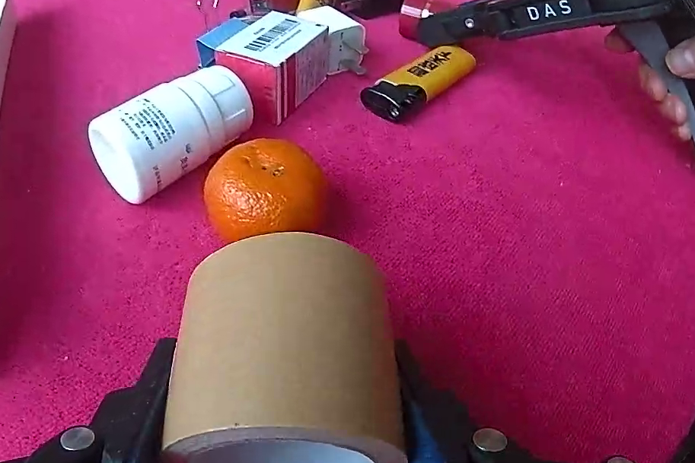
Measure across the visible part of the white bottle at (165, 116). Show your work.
Real size ≈ 3.3 cm
Edge pixels: (148, 90), (197, 165)
Size in pixels = √((197 − 148)² + (165 − 90)²) = 90 px
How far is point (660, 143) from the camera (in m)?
0.211
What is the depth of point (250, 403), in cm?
7.6
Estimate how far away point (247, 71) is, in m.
0.191
